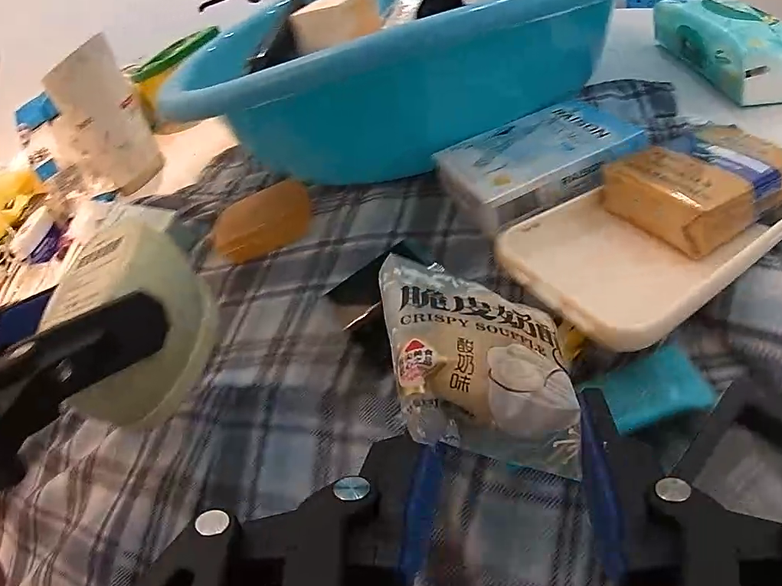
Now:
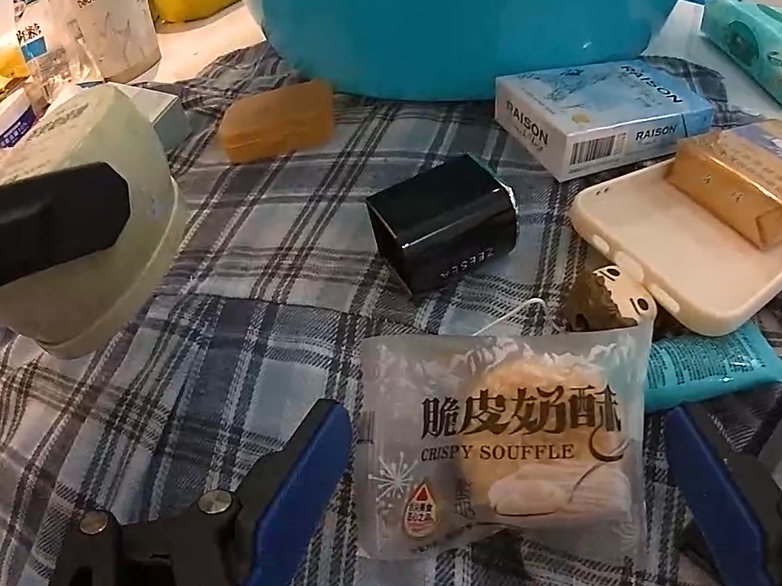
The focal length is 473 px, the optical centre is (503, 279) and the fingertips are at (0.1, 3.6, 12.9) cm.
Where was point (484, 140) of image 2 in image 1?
[439, 210]
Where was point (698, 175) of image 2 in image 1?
[627, 197]
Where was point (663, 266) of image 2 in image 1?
[577, 289]
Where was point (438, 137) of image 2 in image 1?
[399, 214]
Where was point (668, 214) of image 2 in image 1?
[596, 239]
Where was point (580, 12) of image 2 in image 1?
[509, 72]
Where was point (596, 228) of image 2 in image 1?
[518, 265]
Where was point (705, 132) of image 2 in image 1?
[638, 155]
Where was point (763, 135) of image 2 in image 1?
[698, 145]
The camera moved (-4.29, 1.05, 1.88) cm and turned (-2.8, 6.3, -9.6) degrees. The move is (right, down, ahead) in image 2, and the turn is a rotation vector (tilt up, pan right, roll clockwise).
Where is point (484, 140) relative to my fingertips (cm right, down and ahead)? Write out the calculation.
In image 1: (439, 210)
Lens distortion: small
Corrected for the turn = (439, 210) rotated by (2.8, -6.3, 9.6) degrees = (399, 170)
Shift in x = 399 - 484 = -85 px
Pixels from centre = 399 - 503 = -104 px
Depth = (focal length · move right - pixels from centre · move ahead) / shift = (473 · (-4.29) - (-104) · 1.88) / (-85) = (-2029.17 - (-195.52)) / (-85) = -1833.65 / (-85) = 21.6 cm
Right of the camera ≈ -0.9 cm
Down from the camera ≈ -6.5 cm
From the fingertips = (right, down, depth) - fingertips = (-0.9, -6.5, 21.6) - (0.1, 3.6, 12.9) = (-1.0, -10.1, 8.7) cm
Between the fingers? no
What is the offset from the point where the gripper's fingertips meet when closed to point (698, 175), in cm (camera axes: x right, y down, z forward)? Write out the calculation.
In image 1: (627, 197)
Lens distortion: too large to triangulate
Estimated depth ≈ 17.0 cm
Right of the camera ≈ 7.6 cm
Down from the camera ≈ -4.0 cm
From the fingertips = (right, down, depth) - fingertips = (7.6, -4.0, 17.0) - (0.1, 3.6, 12.9) = (7.5, -7.6, 4.1) cm
Between the fingers? no
